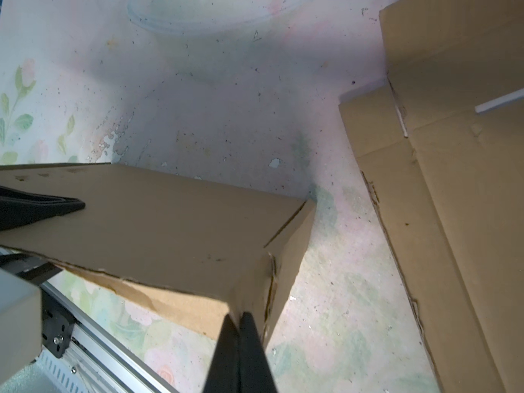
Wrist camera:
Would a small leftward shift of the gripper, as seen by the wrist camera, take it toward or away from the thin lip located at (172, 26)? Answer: toward
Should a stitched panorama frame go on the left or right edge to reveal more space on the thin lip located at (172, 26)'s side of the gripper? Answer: left
